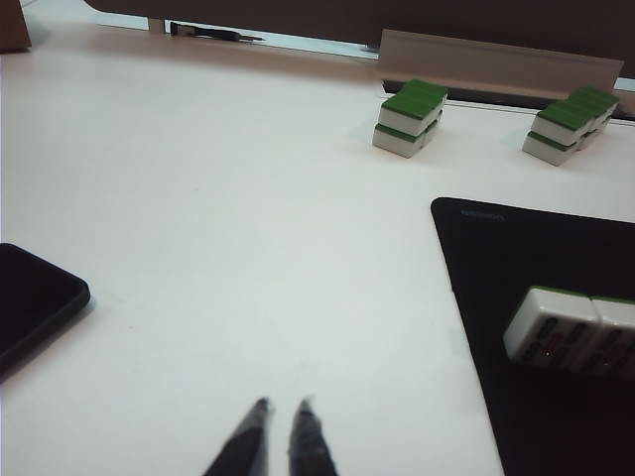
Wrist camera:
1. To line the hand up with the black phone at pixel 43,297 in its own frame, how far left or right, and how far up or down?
left: 148 mm, then down: 70 mm
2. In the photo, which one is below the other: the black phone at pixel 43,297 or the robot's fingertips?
the robot's fingertips
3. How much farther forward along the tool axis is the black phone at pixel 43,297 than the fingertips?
~137 mm
